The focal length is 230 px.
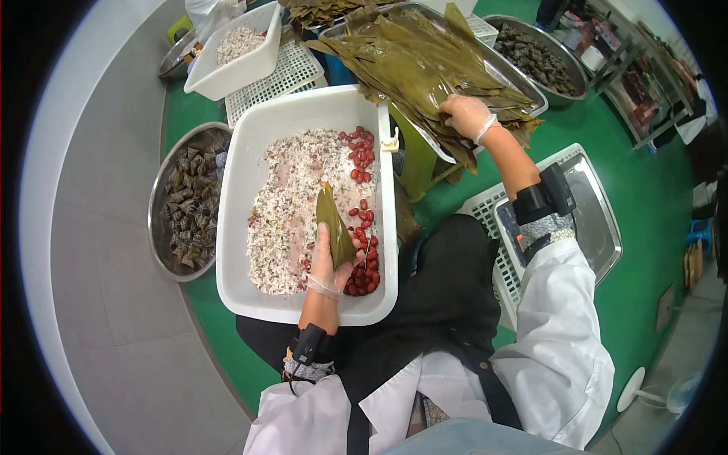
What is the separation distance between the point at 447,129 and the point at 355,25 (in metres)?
0.497

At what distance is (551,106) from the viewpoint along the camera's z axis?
1050mm

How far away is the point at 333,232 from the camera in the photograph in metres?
0.383

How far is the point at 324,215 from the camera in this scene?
1.267 feet

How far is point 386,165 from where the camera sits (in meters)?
0.439

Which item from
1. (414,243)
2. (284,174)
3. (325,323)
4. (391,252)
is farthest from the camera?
(414,243)

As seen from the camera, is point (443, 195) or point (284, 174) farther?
point (443, 195)

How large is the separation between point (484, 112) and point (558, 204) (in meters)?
0.198

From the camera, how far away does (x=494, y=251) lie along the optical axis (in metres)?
0.488

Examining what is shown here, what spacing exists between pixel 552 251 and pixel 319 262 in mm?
350

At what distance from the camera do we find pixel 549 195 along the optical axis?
0.853 ft

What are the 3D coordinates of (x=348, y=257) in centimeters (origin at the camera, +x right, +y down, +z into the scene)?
(-5.1, 5.6, 40.0)

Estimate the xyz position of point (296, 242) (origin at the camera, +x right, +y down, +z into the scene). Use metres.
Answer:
(-0.218, 0.046, 0.595)

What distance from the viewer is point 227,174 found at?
476mm

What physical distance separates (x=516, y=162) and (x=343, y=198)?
0.429 m

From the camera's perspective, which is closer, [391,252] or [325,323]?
[325,323]

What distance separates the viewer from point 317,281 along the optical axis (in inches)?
14.24

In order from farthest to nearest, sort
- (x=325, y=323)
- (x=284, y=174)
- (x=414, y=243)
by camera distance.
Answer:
(x=414, y=243), (x=284, y=174), (x=325, y=323)

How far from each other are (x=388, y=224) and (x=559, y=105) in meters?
1.511

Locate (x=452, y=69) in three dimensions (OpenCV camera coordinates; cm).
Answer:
(17.2, -35.9, 43.1)

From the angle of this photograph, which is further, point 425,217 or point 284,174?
point 425,217

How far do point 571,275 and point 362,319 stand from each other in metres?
0.344

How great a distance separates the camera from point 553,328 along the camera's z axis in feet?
0.577
